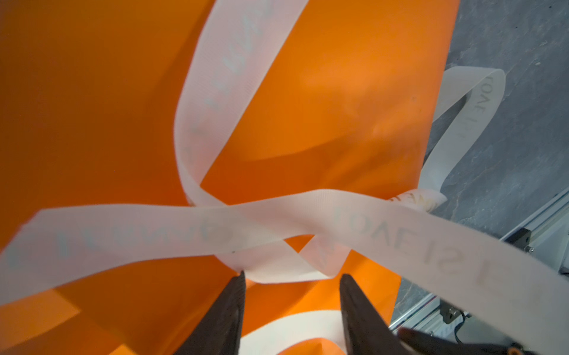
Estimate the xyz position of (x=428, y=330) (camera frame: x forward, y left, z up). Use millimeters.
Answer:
(310, -219, -227)

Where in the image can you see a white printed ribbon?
(277,222)

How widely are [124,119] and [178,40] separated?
0.03m

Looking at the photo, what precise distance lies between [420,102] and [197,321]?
0.17 m

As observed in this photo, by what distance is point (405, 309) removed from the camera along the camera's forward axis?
269mm

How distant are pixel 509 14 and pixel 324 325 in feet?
1.00

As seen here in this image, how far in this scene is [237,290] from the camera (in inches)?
3.31

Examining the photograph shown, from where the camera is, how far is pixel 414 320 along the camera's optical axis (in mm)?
291

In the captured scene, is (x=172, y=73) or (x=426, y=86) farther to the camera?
(x=426, y=86)

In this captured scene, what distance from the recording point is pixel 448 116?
0.19 metres

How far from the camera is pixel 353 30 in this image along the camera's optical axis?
3.23 inches

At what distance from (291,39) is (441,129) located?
0.19 metres

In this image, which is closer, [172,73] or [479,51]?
[172,73]

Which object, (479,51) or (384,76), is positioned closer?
(384,76)

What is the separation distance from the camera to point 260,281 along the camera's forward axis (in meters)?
0.11

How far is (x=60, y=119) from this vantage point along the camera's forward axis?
0.06 meters

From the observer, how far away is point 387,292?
0.18 metres

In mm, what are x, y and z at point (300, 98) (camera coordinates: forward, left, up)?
(88, -6, 31)
